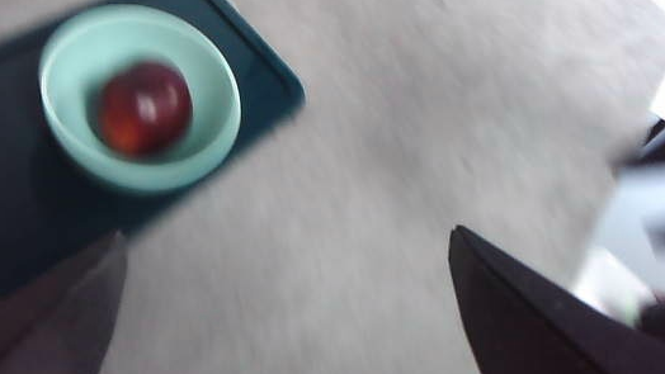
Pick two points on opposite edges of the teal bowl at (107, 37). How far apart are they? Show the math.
Real size ≈ 12.2 cm
Edges: (56, 138), (221, 55)
Apparent size = √((221 - 56)² + (138 - 55)²) = 185 px
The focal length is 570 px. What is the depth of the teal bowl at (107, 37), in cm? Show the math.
Distance = focal length · real size / apparent size = 570 · 12.2 / 185 = 37.6 cm
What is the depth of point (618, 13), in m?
0.76
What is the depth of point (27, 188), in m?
0.36
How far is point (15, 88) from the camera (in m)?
0.39
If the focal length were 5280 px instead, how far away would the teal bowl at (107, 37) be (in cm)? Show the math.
Distance = focal length · real size / apparent size = 5280 · 12.2 / 185 = 348.2 cm
